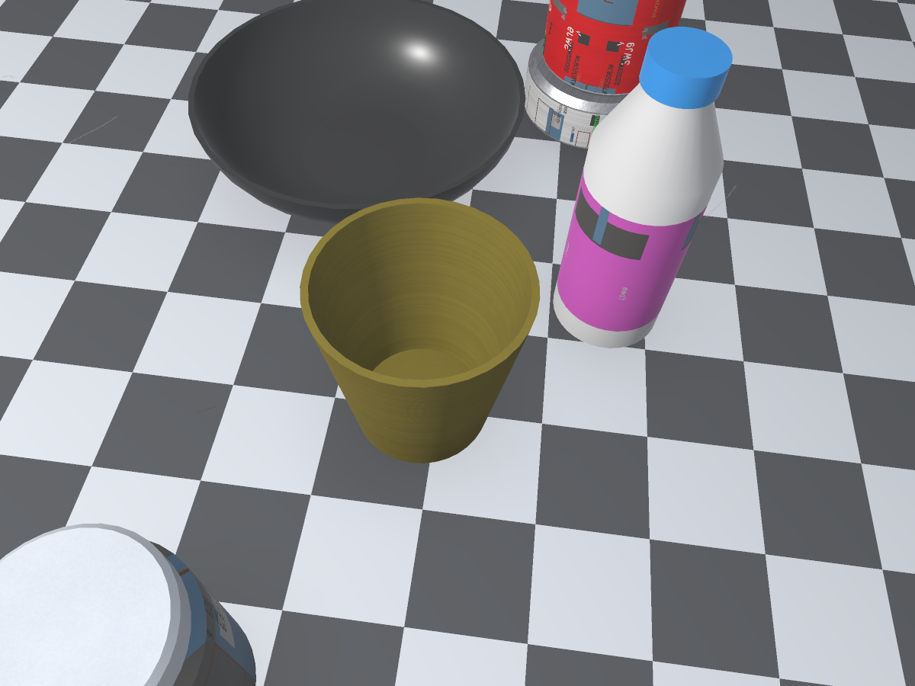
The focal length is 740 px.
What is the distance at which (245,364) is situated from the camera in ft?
1.177

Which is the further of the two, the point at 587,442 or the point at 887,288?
the point at 887,288

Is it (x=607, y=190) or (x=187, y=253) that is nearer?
(x=607, y=190)

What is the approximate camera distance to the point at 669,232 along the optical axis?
0.302 m

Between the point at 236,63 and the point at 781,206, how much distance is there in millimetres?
330

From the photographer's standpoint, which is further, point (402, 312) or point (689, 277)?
point (689, 277)

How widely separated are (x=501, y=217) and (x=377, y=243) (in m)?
0.130

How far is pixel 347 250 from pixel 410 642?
0.158m

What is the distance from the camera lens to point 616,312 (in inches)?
13.65

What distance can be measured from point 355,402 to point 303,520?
6.6 cm

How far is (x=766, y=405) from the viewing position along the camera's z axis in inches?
14.02

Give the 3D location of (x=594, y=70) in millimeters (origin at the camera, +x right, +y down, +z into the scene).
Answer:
(76, -152, 410)

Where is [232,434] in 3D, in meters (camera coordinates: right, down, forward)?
(-0.103, 0.042, 0.337)

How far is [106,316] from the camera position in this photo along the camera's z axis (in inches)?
14.62

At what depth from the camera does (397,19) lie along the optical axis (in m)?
0.459

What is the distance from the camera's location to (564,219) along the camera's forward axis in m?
0.420

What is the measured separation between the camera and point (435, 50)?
1.507 ft
